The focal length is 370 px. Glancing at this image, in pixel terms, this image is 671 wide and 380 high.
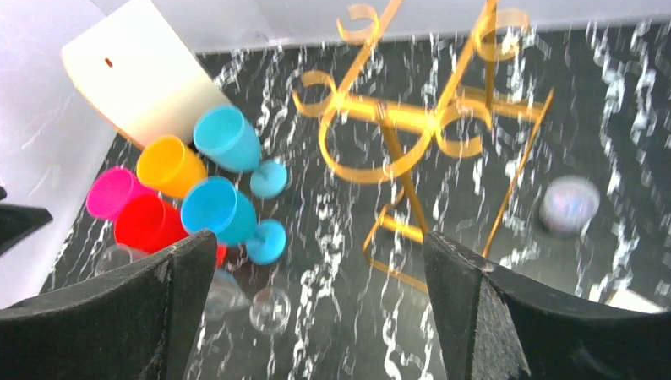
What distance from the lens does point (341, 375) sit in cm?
50.1

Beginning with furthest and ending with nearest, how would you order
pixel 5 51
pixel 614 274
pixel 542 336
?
pixel 5 51
pixel 614 274
pixel 542 336

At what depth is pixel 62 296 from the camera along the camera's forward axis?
79 mm

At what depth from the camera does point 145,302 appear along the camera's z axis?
9.2 cm

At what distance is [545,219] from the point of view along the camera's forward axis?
0.488 metres

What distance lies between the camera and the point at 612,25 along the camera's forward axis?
1.980ft

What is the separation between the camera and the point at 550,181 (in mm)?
526

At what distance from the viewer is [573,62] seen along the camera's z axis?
0.596 metres

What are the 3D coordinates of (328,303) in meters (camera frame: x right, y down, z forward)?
(-0.011, 0.171, 0.549)

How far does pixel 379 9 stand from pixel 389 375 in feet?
2.060

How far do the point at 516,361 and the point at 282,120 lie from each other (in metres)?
0.695

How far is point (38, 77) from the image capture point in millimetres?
741

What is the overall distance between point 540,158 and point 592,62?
0.642ft

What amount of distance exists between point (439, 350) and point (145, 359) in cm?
46.1

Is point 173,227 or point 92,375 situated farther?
point 173,227

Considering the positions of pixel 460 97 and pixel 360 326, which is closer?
pixel 360 326

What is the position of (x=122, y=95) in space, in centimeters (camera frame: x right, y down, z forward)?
(-33.2, -14.8, 56.9)

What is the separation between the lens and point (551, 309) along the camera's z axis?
2.65 inches

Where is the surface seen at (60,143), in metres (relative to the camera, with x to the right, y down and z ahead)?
(-0.592, -0.099, 0.783)

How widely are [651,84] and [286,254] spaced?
24.29 inches

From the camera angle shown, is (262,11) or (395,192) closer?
(395,192)

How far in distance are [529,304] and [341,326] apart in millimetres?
490

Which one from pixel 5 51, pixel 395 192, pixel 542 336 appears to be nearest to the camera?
pixel 542 336
